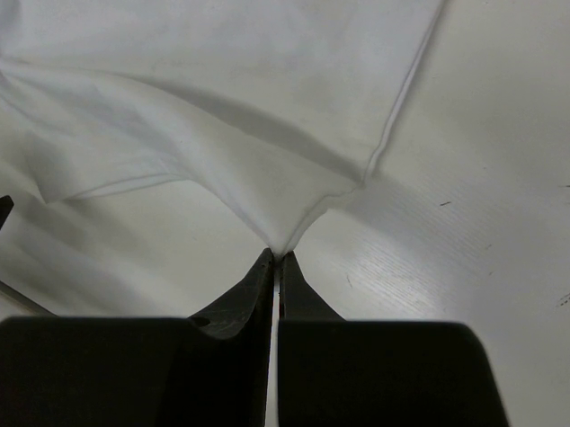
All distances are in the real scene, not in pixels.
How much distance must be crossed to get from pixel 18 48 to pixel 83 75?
6.2 cm

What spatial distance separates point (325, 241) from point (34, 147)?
268 millimetres

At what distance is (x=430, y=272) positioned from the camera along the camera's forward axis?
0.274m

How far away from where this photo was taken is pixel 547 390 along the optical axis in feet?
0.954

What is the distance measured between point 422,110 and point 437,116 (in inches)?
0.43

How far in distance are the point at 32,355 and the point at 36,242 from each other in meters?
0.400

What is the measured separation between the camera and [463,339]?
3.3 cm

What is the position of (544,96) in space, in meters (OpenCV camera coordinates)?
(0.159, -0.072, 0.210)

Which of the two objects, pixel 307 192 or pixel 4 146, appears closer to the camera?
pixel 307 192

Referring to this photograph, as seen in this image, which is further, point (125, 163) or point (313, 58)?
point (125, 163)

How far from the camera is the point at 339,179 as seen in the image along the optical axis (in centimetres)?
25.9

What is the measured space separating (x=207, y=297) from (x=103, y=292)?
0.117 m

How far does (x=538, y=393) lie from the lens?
0.294 m

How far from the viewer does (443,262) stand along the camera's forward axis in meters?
0.268

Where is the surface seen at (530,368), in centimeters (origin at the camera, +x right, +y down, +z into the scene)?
(20.5, 12.9, 28.6)

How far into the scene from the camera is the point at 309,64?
23.3 cm

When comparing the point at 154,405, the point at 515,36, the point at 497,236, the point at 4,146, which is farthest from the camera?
the point at 4,146

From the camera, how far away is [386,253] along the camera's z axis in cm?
27.6

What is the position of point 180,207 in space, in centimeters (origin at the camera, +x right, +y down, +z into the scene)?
(-8.9, -0.5, 30.3)

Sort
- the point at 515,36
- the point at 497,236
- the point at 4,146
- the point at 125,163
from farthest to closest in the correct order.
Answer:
the point at 4,146 > the point at 125,163 > the point at 497,236 > the point at 515,36

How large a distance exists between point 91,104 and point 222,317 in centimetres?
26.1

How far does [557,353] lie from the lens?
27.5 cm

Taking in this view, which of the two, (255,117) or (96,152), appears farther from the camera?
(96,152)
